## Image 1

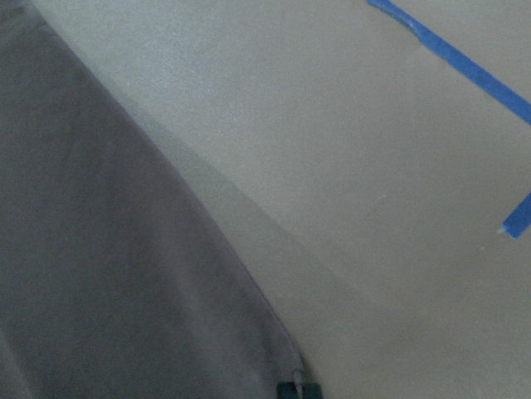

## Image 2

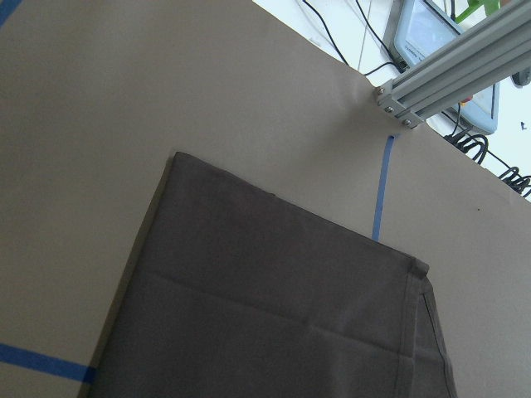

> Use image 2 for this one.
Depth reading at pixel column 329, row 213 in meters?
0.407 m.
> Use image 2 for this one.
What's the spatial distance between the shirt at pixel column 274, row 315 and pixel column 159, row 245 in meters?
0.118 m.
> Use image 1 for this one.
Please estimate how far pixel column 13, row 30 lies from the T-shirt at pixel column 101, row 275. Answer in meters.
0.182 m.
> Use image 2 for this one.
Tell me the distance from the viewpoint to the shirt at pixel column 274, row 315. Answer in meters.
0.339 m.
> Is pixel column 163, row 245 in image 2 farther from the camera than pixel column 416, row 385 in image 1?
Yes.
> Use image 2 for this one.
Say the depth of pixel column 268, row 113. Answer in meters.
0.401 m.
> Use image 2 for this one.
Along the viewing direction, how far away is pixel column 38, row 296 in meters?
0.256 m.
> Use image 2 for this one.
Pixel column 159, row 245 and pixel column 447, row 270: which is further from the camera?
Pixel column 447, row 270.
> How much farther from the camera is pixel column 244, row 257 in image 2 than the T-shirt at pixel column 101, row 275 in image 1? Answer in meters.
0.128 m.
